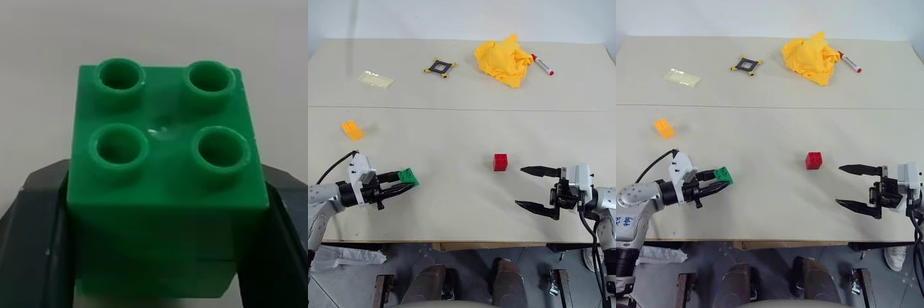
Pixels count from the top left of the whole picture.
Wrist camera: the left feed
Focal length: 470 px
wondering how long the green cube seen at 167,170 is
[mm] 47 mm end to end.
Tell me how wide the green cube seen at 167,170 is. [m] About 0.031 m across.
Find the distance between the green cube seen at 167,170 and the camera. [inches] 3.0 in.
